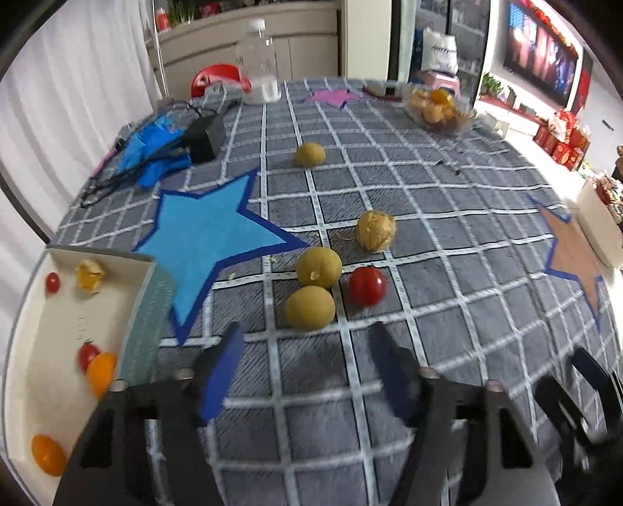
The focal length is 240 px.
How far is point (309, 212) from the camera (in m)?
0.188
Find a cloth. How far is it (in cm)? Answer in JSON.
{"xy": [308, 427], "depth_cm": 10.7}
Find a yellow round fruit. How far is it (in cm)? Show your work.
Location: (310, 308)
Endpoints: (285, 307), (335, 307)
Span in the image = 335 - 285 = 50 px
True span ≈ 2.7 cm
Distance from the camera = focal length * true span / span in the image = 240 * 2.7 / 50 = 13.0 cm
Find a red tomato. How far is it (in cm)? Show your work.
Location: (366, 283)
Endpoints: (364, 266), (370, 306)
Span in the image = sqrt((370 - 364)^2 + (306 - 266)^2) = 40 px
True span ≈ 2.3 cm
Distance from the camera = focal length * true span / span in the image = 240 * 2.3 / 40 = 13.8 cm
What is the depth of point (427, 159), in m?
0.228
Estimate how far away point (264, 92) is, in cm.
32.0
